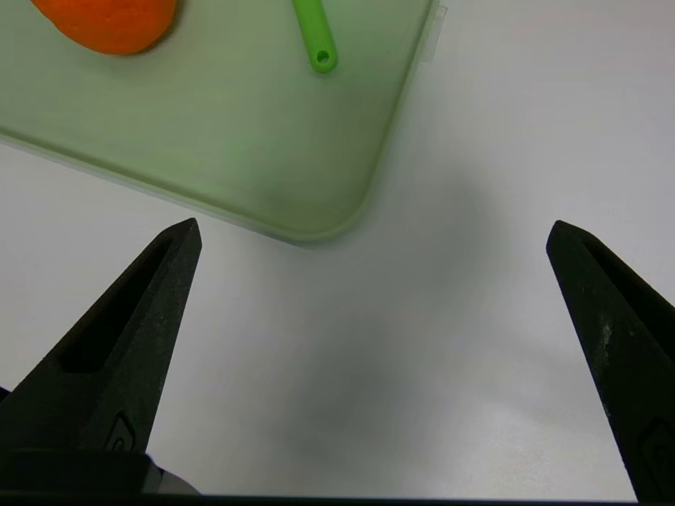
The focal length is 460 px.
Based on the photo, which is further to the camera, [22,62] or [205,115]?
[22,62]

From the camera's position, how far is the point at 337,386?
232mm

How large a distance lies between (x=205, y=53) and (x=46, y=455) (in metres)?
0.248

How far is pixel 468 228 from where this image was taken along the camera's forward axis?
226 mm

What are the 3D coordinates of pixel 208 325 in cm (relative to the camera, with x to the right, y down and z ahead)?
(-7.0, 4.0, 24.8)

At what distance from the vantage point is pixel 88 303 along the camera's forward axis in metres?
0.263

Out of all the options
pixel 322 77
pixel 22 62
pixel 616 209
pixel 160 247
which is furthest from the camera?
pixel 22 62

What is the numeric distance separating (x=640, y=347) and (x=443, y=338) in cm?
14.7

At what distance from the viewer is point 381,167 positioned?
23.5 centimetres

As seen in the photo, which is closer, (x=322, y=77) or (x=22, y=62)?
(x=322, y=77)

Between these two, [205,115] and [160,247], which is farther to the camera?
[205,115]

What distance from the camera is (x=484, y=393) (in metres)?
0.219

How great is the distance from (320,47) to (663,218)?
18.4cm

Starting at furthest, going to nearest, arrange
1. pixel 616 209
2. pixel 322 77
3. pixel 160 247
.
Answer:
1. pixel 322 77
2. pixel 616 209
3. pixel 160 247

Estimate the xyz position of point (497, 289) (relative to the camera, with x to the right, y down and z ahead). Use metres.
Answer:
(0.077, 0.018, 0.221)

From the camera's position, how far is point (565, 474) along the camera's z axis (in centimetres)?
20.9

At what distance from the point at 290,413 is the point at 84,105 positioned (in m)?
0.217

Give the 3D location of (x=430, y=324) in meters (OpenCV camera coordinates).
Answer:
(0.046, 0.035, 0.226)

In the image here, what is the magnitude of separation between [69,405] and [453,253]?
189 millimetres

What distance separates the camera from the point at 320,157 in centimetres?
24.1

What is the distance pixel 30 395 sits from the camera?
67mm

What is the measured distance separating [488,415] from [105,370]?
0.628 ft

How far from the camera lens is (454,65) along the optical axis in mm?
234
